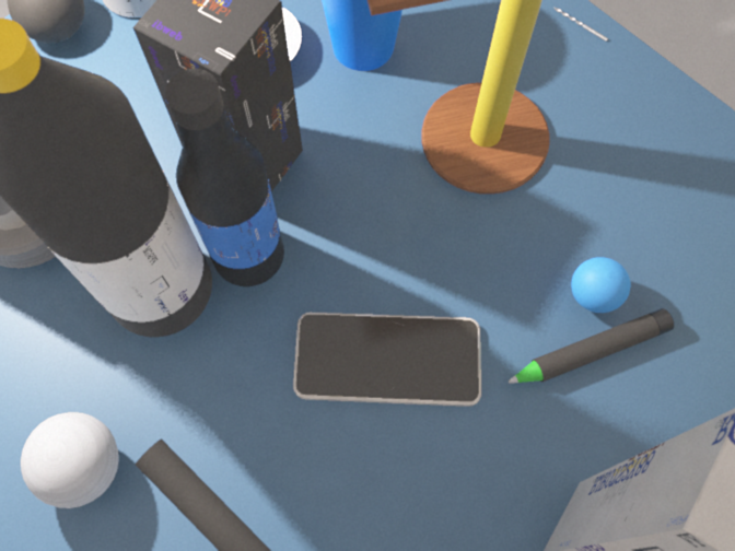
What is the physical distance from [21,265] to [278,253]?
8.46 inches

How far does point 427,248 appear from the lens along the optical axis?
652 mm

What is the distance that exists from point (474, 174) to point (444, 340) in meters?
0.149

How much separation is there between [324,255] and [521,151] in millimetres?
190

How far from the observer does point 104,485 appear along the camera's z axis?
1.789ft

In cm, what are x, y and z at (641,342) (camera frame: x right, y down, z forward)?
(21.2, 5.2, 62.4)

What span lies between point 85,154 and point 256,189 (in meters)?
0.138

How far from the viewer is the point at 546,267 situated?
0.647 meters

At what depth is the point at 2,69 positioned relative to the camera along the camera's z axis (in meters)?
0.345

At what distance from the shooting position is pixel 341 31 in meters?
0.663

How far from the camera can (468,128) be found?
68.5 cm

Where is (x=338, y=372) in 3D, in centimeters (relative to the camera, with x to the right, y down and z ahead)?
(-2.2, 7.4, 60.5)

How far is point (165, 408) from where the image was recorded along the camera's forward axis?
0.602 meters

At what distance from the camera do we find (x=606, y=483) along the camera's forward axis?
0.497m

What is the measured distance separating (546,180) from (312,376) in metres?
0.259

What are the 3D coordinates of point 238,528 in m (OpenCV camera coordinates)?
(-0.076, 0.151, 0.466)

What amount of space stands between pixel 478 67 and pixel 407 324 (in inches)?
10.06

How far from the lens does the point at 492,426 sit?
0.599m
